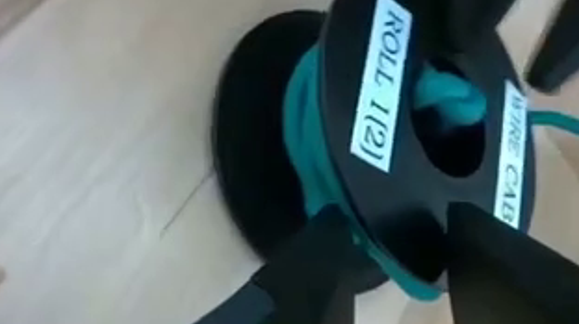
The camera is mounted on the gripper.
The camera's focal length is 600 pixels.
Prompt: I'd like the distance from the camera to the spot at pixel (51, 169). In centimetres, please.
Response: Approx. 10.3 cm.

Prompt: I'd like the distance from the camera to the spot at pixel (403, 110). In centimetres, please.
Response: Approx. 10.6 cm.

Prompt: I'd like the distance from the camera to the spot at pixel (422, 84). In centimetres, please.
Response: Approx. 11.0 cm.

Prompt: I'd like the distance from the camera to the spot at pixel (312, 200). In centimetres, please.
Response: Approx. 11.4 cm.

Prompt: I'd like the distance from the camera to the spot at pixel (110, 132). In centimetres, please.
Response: Approx. 11.1 cm.

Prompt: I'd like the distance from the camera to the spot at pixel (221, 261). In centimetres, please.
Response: Approx. 12.0 cm.

